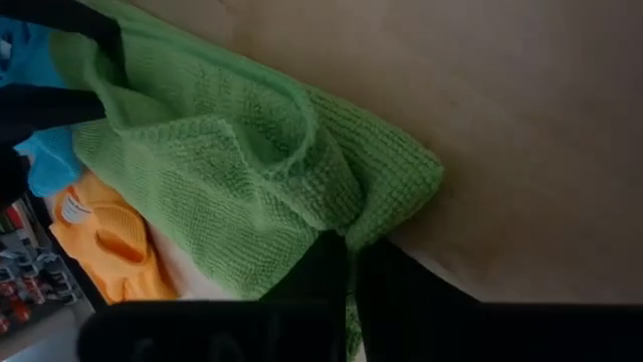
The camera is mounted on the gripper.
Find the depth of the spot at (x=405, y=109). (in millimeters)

95 millimeters.

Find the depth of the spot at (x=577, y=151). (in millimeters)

73 millimeters.

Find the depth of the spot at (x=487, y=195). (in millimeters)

89 millimeters.

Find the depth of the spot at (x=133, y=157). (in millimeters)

162 millimeters.

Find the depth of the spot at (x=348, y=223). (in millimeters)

103 millimeters.

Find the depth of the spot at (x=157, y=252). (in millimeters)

274 millimeters.

